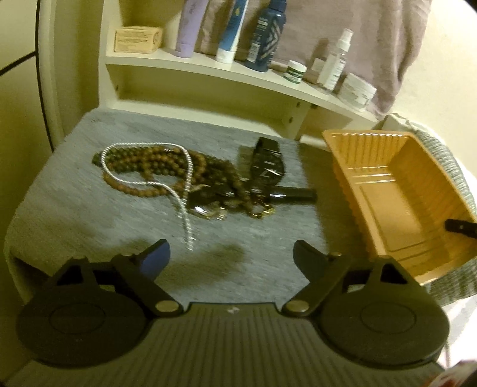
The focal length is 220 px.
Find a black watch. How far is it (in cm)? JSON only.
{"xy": [267, 168], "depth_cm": 26.1}
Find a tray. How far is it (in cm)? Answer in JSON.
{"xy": [401, 196], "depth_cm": 31.0}
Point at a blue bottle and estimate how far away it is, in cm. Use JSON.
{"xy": [272, 20], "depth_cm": 25.2}
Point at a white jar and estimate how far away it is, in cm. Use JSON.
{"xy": [357, 93], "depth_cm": 32.0}
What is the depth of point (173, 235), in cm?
19.3
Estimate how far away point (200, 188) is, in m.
0.22
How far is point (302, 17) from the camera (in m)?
0.27
